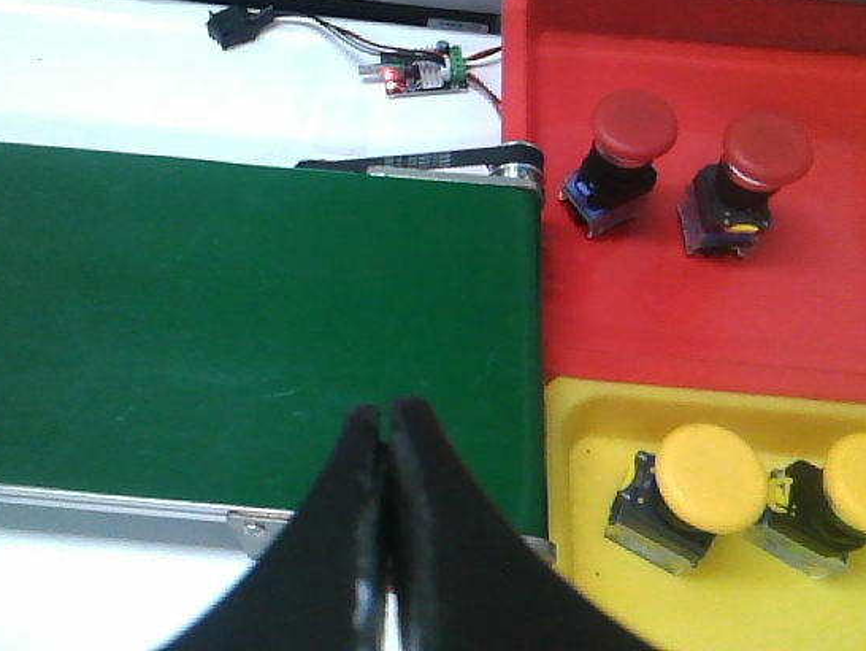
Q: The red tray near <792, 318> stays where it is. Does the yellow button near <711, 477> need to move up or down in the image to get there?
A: up
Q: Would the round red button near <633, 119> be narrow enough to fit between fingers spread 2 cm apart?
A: no
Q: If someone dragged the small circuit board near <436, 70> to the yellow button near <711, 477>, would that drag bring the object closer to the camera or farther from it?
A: closer
